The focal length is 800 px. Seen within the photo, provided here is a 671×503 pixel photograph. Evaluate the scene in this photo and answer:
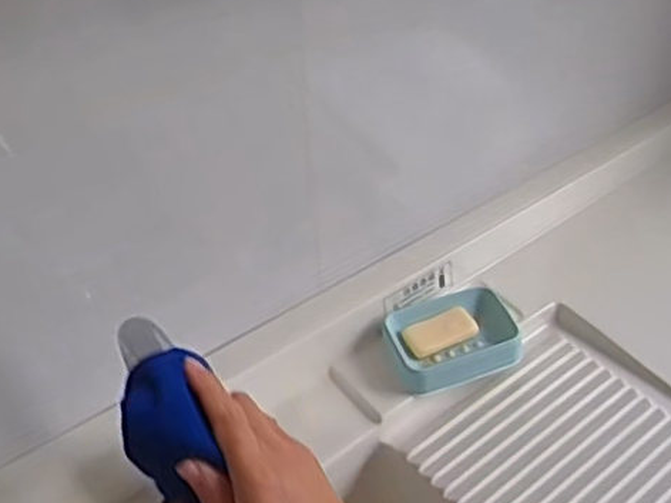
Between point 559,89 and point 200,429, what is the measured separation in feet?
3.271

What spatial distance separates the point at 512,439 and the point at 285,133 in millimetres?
368

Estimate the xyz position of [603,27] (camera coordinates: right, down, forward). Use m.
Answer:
(0.395, -0.332, 1.163)

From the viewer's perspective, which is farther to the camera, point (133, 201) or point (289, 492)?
point (133, 201)

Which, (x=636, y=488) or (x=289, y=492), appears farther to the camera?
(x=636, y=488)

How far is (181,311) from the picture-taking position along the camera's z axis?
2.461 feet

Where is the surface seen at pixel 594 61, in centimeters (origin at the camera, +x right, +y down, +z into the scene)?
(39.6, -29.1, 120.3)

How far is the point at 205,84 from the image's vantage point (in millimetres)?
743

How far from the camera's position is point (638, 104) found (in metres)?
1.167

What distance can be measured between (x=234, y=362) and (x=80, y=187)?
7.90 inches

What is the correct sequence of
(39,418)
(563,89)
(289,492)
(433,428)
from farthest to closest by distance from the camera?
(563,89) → (433,428) → (39,418) → (289,492)

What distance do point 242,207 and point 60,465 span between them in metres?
0.269

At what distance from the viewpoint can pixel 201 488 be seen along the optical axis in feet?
1.502

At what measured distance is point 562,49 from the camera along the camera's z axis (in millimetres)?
1242

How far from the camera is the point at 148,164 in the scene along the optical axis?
2.403 feet

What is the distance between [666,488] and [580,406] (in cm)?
11.1

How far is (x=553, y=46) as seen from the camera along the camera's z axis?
125.4 centimetres

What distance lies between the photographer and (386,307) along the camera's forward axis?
31.48 inches

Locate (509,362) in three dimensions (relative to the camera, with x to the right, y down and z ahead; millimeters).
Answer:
(167, 107, 755)

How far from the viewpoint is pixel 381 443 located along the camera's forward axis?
741 millimetres

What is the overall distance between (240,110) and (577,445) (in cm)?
44.8

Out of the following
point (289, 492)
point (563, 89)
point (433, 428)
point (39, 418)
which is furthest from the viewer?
point (563, 89)

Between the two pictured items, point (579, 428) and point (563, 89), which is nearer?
point (579, 428)
